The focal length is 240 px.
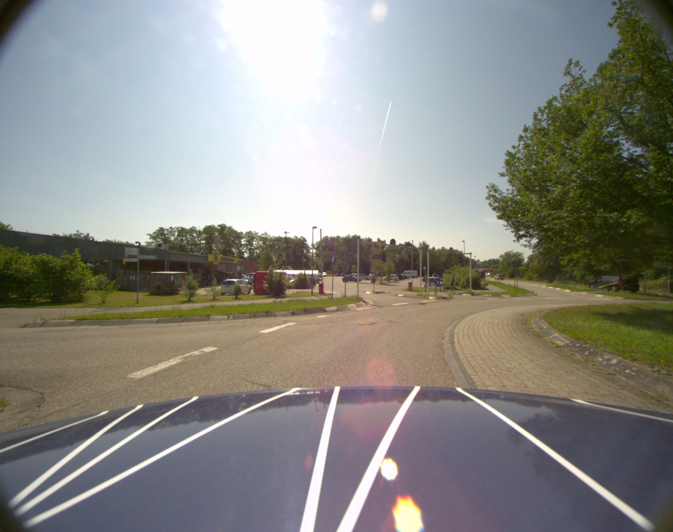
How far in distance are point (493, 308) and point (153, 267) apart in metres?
38.9

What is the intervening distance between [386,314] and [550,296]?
872 inches

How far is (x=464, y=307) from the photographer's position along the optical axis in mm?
13152

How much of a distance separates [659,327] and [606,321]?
1.08 metres

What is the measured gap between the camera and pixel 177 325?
26.3ft

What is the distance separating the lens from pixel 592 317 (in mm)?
8348

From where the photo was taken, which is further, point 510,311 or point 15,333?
point 510,311

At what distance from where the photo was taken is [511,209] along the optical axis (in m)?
9.17

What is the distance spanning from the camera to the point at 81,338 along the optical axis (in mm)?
6454

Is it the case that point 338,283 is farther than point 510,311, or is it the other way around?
point 338,283

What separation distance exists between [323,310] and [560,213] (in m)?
9.25

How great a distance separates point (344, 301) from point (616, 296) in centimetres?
2322

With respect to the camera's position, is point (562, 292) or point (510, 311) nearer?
point (510, 311)

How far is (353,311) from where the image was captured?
446 inches

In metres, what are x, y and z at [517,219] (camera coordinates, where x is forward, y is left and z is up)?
(9.90, -7.52, 2.05)

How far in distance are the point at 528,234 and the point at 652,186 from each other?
169 inches

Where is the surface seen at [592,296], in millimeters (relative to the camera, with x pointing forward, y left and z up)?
(22079, -23820, -2583)

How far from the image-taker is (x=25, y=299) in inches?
528

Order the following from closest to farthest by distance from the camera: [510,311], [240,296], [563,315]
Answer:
[563,315]
[510,311]
[240,296]

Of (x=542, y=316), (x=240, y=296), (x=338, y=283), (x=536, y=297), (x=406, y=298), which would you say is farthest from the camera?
(x=338, y=283)

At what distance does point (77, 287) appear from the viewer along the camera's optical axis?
46.2 feet

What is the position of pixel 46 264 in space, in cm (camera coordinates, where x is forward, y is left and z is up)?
(1367, 1686, 27)

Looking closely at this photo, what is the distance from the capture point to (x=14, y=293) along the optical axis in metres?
13.6
